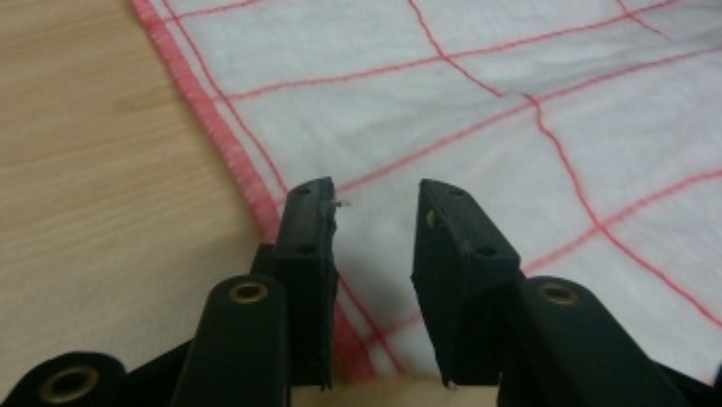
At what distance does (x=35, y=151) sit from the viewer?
0.136 metres

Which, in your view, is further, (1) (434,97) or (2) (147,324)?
(1) (434,97)

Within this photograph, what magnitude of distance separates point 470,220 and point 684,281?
10.1cm

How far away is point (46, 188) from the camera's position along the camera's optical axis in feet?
0.428

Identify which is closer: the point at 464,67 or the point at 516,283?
the point at 516,283

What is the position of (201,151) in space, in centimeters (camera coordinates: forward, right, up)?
(14.5, -5.0, 1.6)

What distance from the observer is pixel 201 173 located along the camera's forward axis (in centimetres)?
14.1

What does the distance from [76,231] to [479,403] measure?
0.385 feet

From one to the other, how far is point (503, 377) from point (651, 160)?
13.1cm

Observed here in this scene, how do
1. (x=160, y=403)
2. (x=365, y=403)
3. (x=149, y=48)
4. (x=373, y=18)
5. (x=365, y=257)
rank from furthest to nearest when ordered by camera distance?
(x=373, y=18)
(x=149, y=48)
(x=365, y=257)
(x=365, y=403)
(x=160, y=403)

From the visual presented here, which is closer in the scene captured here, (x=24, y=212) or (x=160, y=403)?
(x=160, y=403)

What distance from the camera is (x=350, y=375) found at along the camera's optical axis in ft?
0.386

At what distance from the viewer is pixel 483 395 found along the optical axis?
0.121 metres

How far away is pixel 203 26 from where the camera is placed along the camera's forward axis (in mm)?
174

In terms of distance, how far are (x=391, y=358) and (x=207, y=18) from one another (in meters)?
0.141

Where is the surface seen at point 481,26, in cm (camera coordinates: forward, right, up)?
(19.7, 5.0, 7.3)

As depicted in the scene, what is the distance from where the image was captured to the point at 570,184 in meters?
0.160

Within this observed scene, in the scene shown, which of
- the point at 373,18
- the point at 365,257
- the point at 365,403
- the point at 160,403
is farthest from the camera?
the point at 373,18

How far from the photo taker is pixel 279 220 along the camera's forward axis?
0.447ft

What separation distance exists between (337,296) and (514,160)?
7.8 centimetres

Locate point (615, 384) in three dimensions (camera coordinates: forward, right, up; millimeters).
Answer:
(55, 29, -21)

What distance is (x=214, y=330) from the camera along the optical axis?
62mm

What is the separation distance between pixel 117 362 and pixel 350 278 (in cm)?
7.7
